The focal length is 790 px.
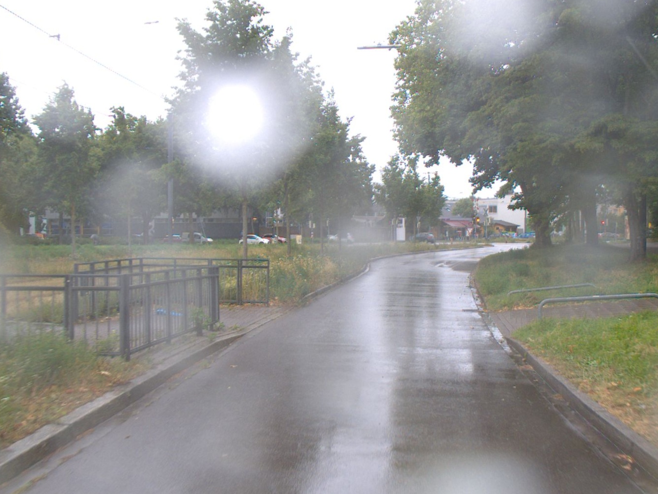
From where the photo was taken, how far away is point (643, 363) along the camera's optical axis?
26.7 feet

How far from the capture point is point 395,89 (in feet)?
151

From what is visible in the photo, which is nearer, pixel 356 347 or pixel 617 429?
pixel 617 429

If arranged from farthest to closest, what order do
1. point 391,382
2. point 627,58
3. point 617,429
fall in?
point 627,58 > point 391,382 > point 617,429

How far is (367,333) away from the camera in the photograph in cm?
1261

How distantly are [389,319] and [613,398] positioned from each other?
749 centimetres

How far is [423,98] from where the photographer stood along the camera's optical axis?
4163 centimetres

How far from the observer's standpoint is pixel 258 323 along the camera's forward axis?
13.8 metres

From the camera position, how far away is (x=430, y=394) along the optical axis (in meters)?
7.86

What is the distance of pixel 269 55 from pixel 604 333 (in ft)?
39.4

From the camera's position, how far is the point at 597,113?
23.0 meters

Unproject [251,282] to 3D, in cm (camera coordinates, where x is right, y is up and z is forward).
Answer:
(-163, -70, 1680)

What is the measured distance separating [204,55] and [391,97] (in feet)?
89.9

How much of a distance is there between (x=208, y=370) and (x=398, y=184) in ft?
169

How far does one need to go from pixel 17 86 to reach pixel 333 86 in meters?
12.6

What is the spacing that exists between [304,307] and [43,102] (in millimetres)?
20386

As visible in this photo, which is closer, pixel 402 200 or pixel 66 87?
pixel 66 87

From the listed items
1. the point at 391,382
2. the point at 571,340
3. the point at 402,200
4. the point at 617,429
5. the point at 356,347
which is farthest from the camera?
the point at 402,200

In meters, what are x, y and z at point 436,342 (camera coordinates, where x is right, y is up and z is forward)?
(1.56, -1.31, 11.43)

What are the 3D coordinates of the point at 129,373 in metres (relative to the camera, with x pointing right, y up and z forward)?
(-1.91, -1.16, 7.68)

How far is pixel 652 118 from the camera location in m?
24.2

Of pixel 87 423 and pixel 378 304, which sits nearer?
pixel 87 423

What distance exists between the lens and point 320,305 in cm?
1737
